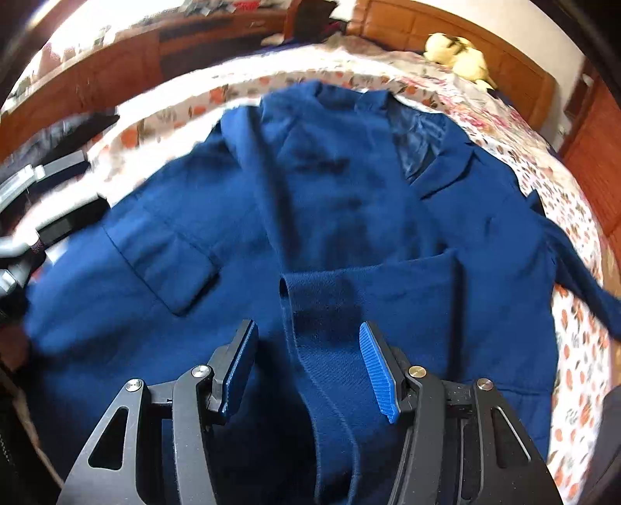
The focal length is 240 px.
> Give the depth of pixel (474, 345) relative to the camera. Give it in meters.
0.126 meters
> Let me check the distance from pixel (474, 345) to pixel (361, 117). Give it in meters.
0.297 meters
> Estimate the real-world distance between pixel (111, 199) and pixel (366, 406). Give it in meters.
0.275 meters
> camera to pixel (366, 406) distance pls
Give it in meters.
0.092 meters
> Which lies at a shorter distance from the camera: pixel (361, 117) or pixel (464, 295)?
Pixel (464, 295)
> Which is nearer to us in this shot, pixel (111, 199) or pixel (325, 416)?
Pixel (325, 416)
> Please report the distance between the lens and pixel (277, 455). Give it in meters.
0.090 meters
